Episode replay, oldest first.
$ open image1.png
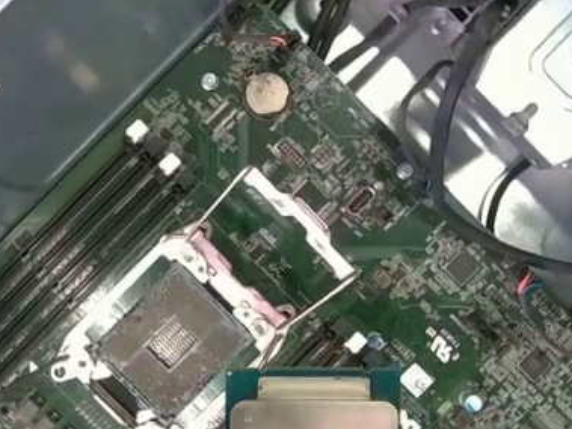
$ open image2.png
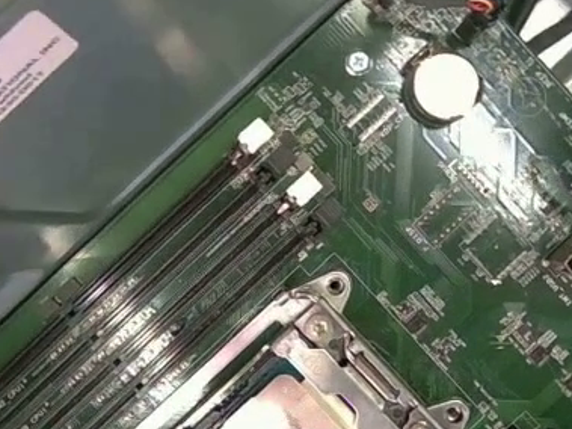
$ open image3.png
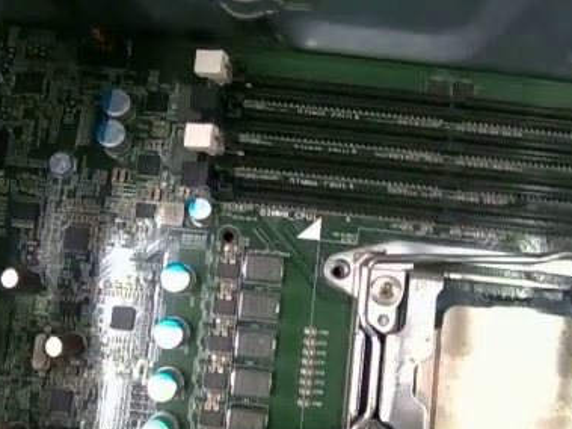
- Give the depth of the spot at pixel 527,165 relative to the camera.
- 17.5 cm.
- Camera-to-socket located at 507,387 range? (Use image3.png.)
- 15.9 cm.
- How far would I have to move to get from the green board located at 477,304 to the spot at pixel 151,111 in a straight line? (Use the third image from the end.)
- 18.1 cm.
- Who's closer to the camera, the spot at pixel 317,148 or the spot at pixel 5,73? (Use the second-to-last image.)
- The spot at pixel 5,73.
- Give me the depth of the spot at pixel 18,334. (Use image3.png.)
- 16.6 cm.
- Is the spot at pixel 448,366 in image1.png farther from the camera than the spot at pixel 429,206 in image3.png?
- Yes.
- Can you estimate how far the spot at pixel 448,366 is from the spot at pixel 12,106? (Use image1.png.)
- 21.9 cm.
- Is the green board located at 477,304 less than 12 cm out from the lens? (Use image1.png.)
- No.
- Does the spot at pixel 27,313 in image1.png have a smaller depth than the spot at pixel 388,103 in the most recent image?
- No.
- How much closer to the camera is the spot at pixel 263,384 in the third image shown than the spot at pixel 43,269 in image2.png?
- 2.6 cm.
